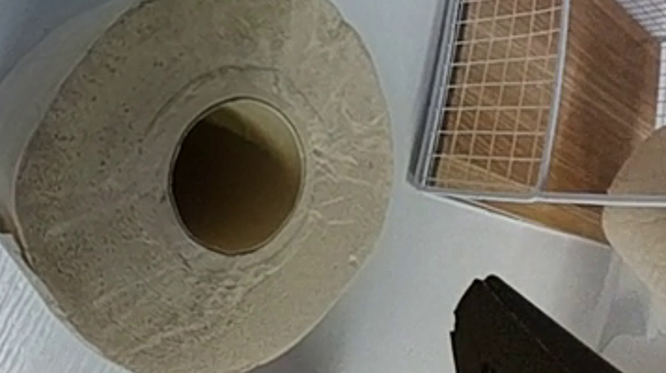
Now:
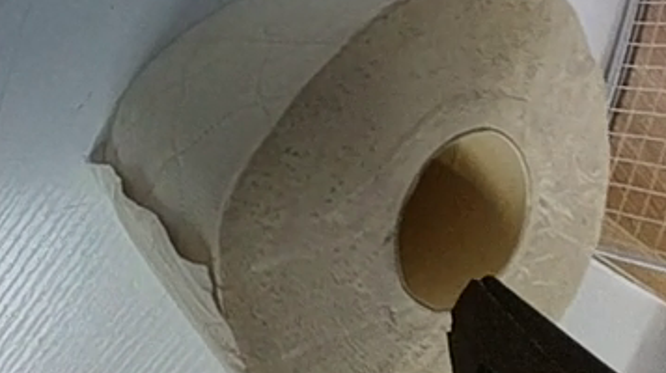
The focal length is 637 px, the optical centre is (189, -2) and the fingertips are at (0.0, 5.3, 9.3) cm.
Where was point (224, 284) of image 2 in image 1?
[29, 247]
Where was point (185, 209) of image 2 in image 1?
[1, 197]
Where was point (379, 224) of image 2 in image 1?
[151, 186]
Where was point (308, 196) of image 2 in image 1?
[82, 170]
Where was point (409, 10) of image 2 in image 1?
[143, 13]
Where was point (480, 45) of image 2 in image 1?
[219, 31]
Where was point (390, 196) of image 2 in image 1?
[156, 163]
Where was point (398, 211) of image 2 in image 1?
[167, 174]
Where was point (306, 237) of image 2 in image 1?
[89, 203]
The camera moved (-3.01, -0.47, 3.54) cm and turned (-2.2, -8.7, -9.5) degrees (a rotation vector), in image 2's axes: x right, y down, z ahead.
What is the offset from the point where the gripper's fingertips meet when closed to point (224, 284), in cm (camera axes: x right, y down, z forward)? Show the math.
Same point in image 1: (29, 247)
Lens distortion: too large to triangulate
Estimated depth ≈ 10.5 cm
Right of the camera ≈ 0.6 cm
Down from the camera ≈ 5.1 cm
Offset = (right, down, depth) - fingertips = (0.6, 5.1, 10.5) - (0.0, 5.3, 9.3) = (0.6, -0.2, 1.2) cm
Between the fingers? maybe
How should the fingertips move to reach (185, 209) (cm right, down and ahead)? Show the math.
Same point in image 1: (1, 197)
Lens distortion: too large to triangulate
Estimated depth ≈ 11.8 cm
Right of the camera ≈ -0.1 cm
Down from the camera ≈ 4.1 cm
Offset = (right, down, depth) - fingertips = (-0.1, 4.1, 11.8) - (0.0, 5.3, 9.3) = (-0.1, -1.2, 2.5) cm
Between the fingers? no
